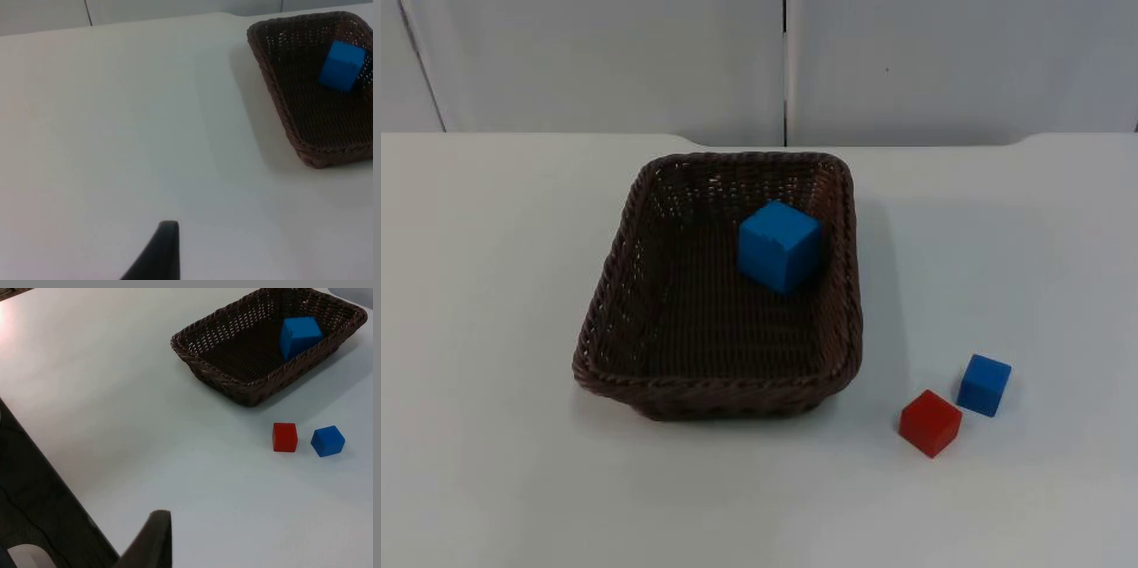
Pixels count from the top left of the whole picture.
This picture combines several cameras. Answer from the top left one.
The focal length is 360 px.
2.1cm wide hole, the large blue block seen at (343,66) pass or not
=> Nope.
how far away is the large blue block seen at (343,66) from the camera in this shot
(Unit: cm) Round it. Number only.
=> 53
